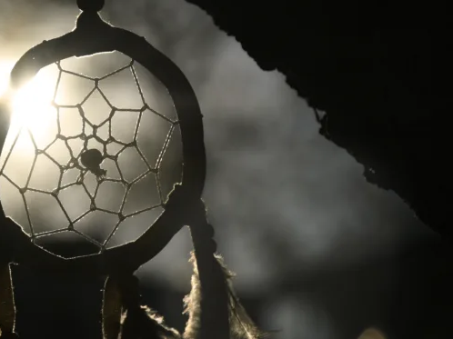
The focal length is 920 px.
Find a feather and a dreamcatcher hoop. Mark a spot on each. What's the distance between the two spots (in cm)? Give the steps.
Feather: pixel (191, 319), depth ≈ 32.2 cm
Dreamcatcher hoop: pixel (186, 122), depth ≈ 34.5 cm
Gap in the image plane ≈ 7.0 cm
Depth gap = 34.5 − 32.2 = 2.3 cm
Straight-line distance = √(gap in the image plane² + depth gap²) = √(7.0² + 2.3²) = 7.4 cm
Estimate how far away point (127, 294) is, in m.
0.323
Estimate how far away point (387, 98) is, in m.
0.286
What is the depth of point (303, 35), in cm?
29.6
